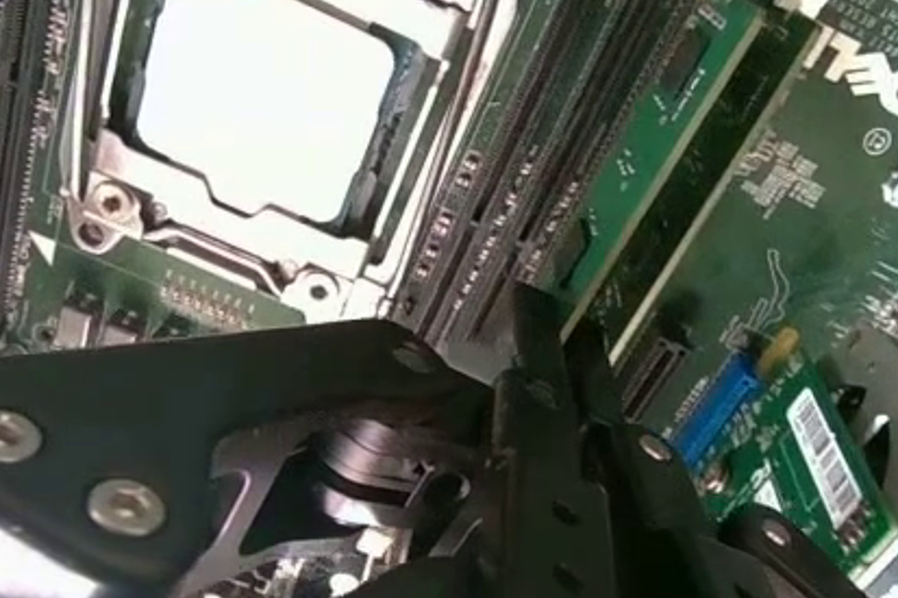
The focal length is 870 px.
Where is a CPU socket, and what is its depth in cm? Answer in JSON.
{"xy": [277, 94], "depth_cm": 16.3}
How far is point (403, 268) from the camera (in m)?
0.18
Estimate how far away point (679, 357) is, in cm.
18.6
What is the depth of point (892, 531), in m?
0.13
